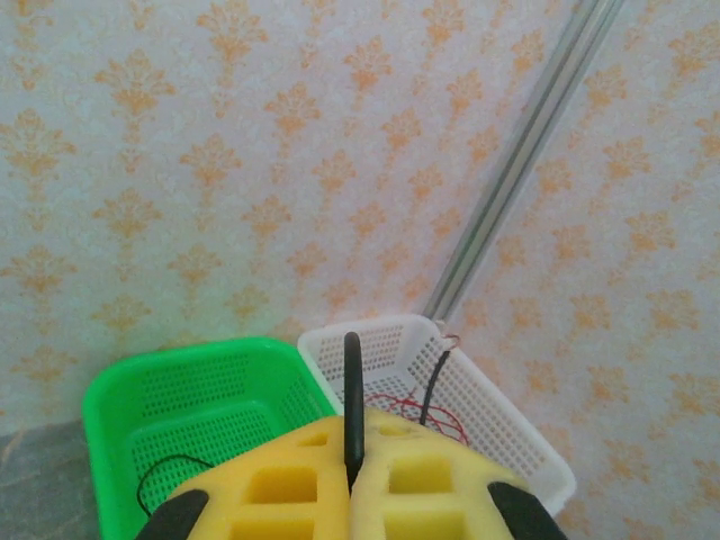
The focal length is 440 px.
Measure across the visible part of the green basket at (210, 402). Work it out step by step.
True size ≈ 26.7 cm
Edge pixels: (92, 470), (291, 346)
Size in the image = sqrt((291 - 92)^2 + (470 - 346)^2) = 234 px
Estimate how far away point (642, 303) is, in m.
0.524
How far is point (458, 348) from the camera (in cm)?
71.2
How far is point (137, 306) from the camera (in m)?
0.488
